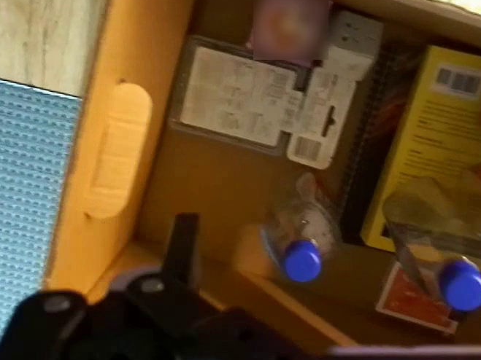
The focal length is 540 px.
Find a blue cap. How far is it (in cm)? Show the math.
Location: (460, 280)
Edge pixels: (454, 260), (471, 310)
Apparent span = √((471 − 454)² + (310 − 260)²) = 53 px
True span ≈ 3.5 cm
Distance from the camera = focal length × true span / apparent span = 540 × 3.5 / 53 = 35.7 cm
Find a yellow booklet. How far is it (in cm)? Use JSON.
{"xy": [444, 143], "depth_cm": 52.2}
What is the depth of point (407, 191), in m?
0.532
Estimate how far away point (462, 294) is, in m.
0.365
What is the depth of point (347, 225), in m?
0.574
